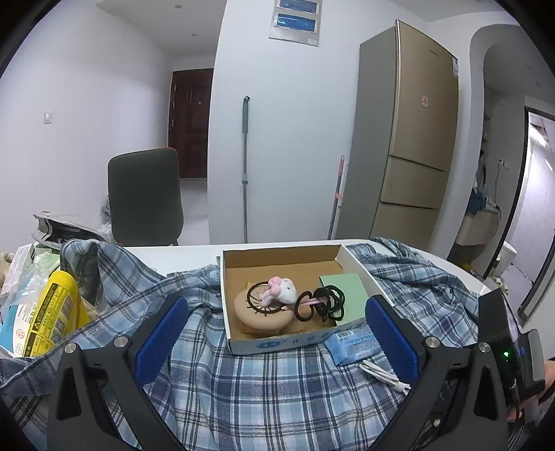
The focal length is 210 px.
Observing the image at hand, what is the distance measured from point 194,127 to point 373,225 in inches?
141.38

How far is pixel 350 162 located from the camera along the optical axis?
137.4 centimetres

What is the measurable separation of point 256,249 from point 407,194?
40.10 inches

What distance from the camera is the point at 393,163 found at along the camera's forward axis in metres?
0.928

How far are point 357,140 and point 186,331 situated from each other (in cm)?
142.0

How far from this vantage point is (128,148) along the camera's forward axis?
6.801 ft

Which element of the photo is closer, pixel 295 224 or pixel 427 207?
pixel 427 207

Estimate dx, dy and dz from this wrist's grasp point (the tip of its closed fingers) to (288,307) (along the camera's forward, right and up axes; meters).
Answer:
(0.131, 0.015, -0.060)

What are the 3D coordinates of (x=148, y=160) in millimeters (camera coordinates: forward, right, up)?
(774, -564, 325)

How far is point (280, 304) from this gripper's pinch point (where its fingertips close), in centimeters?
14.9

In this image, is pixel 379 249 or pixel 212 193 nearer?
pixel 379 249

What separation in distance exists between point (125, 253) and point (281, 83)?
4.377ft

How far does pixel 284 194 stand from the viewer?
145.7 centimetres

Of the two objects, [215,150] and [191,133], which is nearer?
[215,150]

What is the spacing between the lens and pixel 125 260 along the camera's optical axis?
22.6 centimetres

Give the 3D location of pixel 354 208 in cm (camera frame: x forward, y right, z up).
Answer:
(133.9, 51.2, 16.8)

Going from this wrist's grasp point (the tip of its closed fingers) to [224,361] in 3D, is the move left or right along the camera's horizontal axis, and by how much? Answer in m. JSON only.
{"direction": "left", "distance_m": 0.066}

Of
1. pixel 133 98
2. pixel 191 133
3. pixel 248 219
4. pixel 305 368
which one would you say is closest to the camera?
pixel 305 368

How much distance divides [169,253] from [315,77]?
135.4 cm

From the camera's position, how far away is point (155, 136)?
9.283 feet

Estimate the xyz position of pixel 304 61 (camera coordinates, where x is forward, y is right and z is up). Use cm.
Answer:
(104.1, 17.4, 111.9)

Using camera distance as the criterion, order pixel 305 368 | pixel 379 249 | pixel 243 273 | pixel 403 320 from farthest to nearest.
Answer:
pixel 379 249 → pixel 243 273 → pixel 305 368 → pixel 403 320

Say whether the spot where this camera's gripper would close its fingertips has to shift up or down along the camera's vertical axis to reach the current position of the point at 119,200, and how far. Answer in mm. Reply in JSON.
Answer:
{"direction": "up", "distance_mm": 193}

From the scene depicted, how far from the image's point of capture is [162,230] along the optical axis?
1.012 m

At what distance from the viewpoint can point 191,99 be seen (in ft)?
10.174

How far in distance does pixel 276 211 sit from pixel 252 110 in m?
0.719

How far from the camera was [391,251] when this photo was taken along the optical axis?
0.525m
